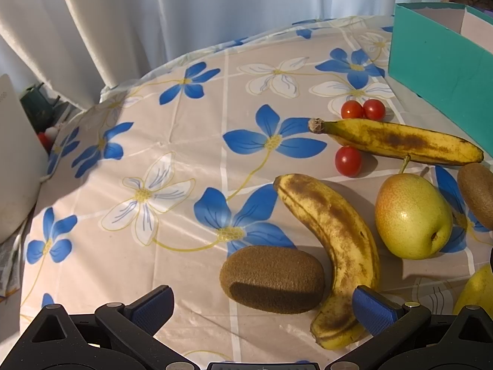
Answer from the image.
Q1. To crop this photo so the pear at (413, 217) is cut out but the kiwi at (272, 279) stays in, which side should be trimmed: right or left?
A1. Right

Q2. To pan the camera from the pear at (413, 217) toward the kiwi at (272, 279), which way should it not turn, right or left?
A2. Right

